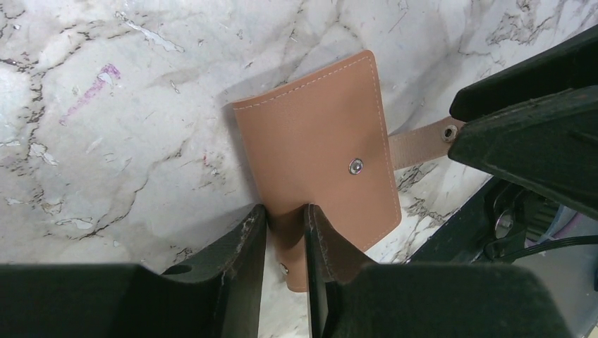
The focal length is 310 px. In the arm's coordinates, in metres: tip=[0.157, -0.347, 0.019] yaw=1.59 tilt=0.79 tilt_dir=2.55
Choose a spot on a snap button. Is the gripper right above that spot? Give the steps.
Snap button: pixel (356, 166)
Going straight down, the gripper lands at: (287, 211)
Error right in the image: about 0.036 m
Error up in the image: about 0.019 m
Image right, in the arm's axes = (cos(yaw), sin(yaw)) = (cos(1.59), sin(1.59)) = (-0.019, 1.000)
Image up, in the arm's axes = (-sin(yaw), cos(yaw)) = (-1.000, -0.019)
Move = error right * image right + error up * image up = 0.036 * (-0.019, 1.000) + 0.019 * (-1.000, -0.019) = (-0.020, 0.036) m
Goal = tip + move = (0.157, -0.347) + (-0.020, 0.036) = (0.137, -0.311) m
Distance to move = sqrt((-0.020)^2 + 0.036^2) = 0.041 m
Lined up (within 0.02 m)? 0.041 >= 0.02, so no
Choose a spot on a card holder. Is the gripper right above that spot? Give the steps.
Card holder: pixel (317, 141)
Going straight down, the gripper lands at: (287, 211)
Error right in the image: about 0.013 m
Error up in the image: about 0.034 m
Image right, in the arm's axes = (cos(yaw), sin(yaw)) = (cos(1.59), sin(1.59)) = (-0.019, 1.000)
Image up, in the arm's axes = (-sin(yaw), cos(yaw)) = (-1.000, -0.019)
Move = error right * image right + error up * image up = 0.013 * (-0.019, 1.000) + 0.034 * (-1.000, -0.019) = (-0.034, 0.012) m
Goal = tip + move = (0.157, -0.347) + (-0.034, 0.012) = (0.123, -0.335) m
Distance to move = sqrt((-0.034)^2 + 0.012^2) = 0.036 m
Lined up (within 0.02 m)? 0.036 >= 0.02, so no
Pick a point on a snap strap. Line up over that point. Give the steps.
Snap strap: pixel (416, 146)
Going straight down, the gripper lands at: (287, 211)
Error right in the image: about 0.072 m
Error up in the image: about 0.028 m
Image right, in the arm's axes = (cos(yaw), sin(yaw)) = (cos(1.59), sin(1.59)) = (-0.019, 1.000)
Image up, in the arm's axes = (-sin(yaw), cos(yaw)) = (-1.000, -0.019)
Move = error right * image right + error up * image up = 0.072 * (-0.019, 1.000) + 0.028 * (-1.000, -0.019) = (-0.029, 0.071) m
Goal = tip + move = (0.157, -0.347) + (-0.029, 0.071) = (0.128, -0.276) m
Distance to move = sqrt((-0.029)^2 + 0.071^2) = 0.077 m
Lined up to begin with (within 0.02 m)? 0.077 >= 0.02, so no
